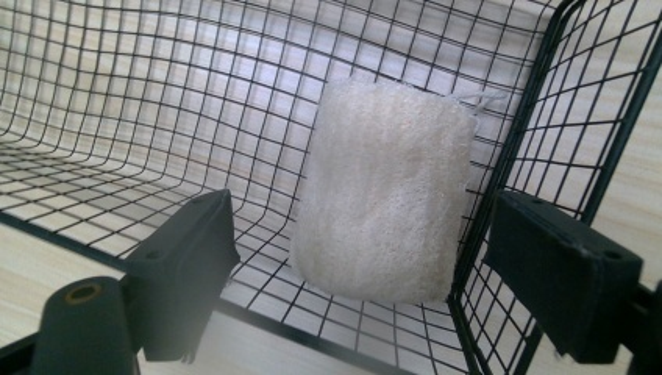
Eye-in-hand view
Write the position of the white furry roll relative to the camera as x, y, z, in inches, using the axes x right, y down, z forward.
Answer: 0.7, 0.1, 4.5
